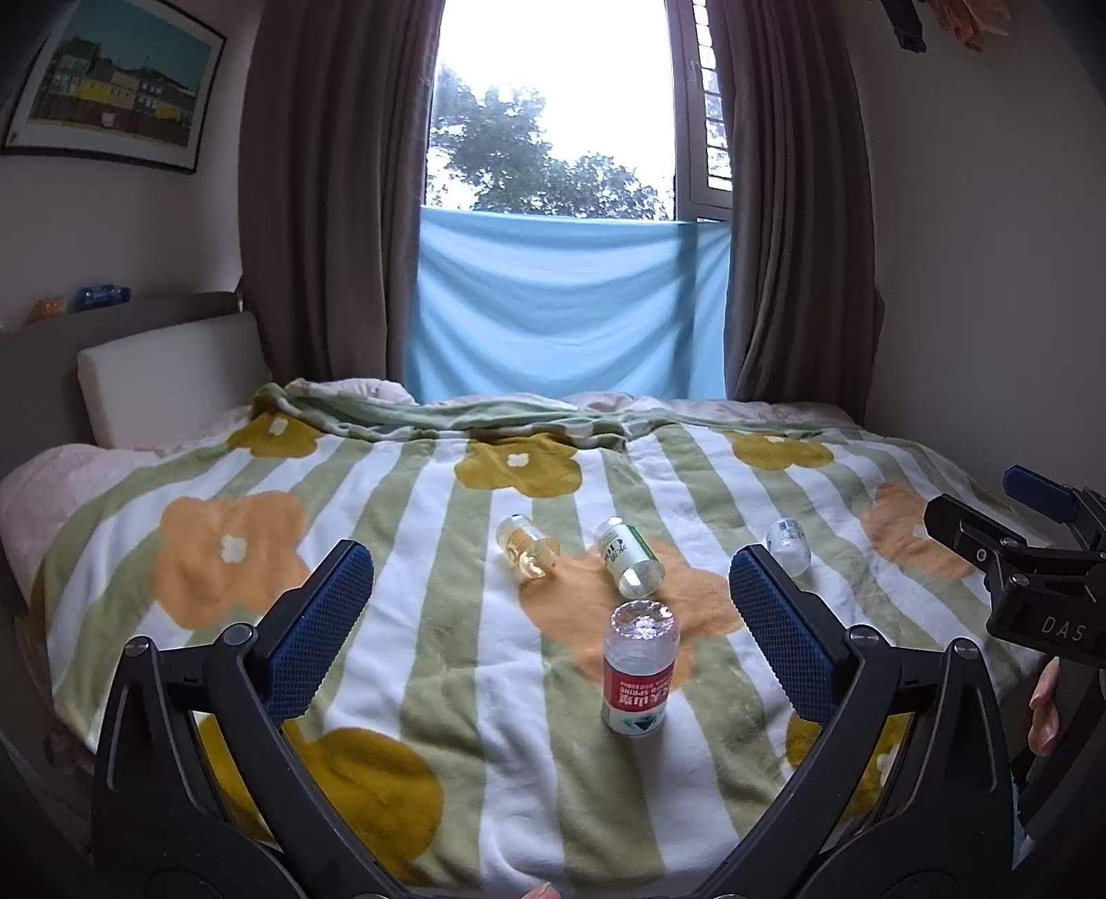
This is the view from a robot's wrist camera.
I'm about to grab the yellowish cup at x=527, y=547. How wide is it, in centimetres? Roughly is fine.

Best guess: 6 centimetres.

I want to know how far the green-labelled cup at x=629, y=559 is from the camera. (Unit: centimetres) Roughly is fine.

Close to 54 centimetres.

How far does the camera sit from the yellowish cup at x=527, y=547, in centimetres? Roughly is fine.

The depth is 56 centimetres.

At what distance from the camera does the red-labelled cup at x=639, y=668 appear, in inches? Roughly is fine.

The red-labelled cup at x=639, y=668 sits about 11 inches away.

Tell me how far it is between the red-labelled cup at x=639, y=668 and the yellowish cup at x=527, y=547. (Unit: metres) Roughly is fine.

Around 0.29 metres, point to point.

